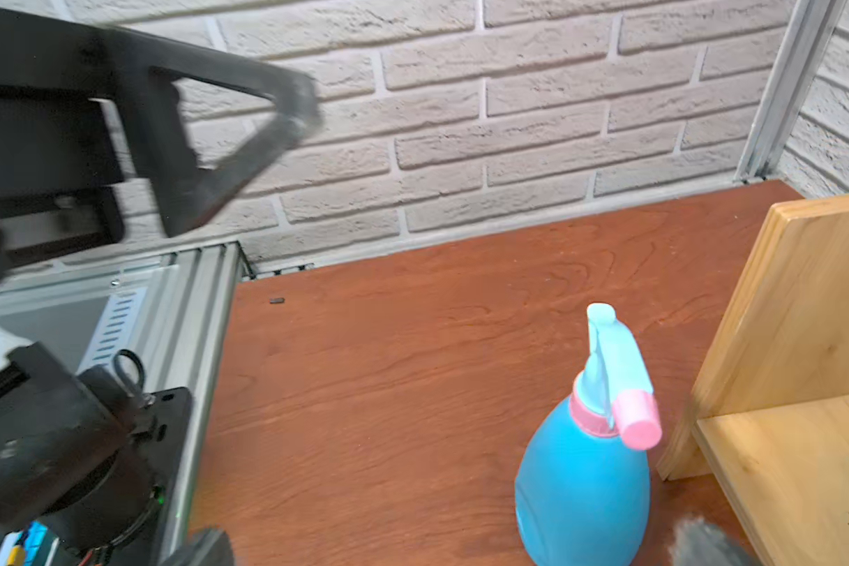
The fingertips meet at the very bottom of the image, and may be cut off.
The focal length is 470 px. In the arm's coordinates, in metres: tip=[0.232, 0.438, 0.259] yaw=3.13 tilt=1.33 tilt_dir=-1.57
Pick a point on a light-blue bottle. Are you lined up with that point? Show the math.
Light-blue bottle: at (582, 481)
Going straight down, the gripper lands: below the image
Offset right in the image ≈ 0.058 m
Offset up in the image ≈ 0.089 m
Image right, in the arm's axes = (cos(yaw), sin(yaw)) = (cos(3.13), sin(3.13)) = (-1.000, 0.012)
Image up, in the arm's axes = (-sin(yaw), cos(yaw)) = (-0.012, -1.000)
Move = offset right * image right + offset up * image up = 0.058 * (-1.000, 0.012) + 0.089 * (-0.012, -1.000) = (-0.059, -0.088) m
Target = tip + move = (0.232, 0.438) + (-0.059, -0.088) = (0.173, 0.350) m
Distance to move = sqrt((-0.059)^2 + (-0.088)^2) = 0.106 m
Lined up (within 0.02 m)? 0.106 >= 0.02, so no
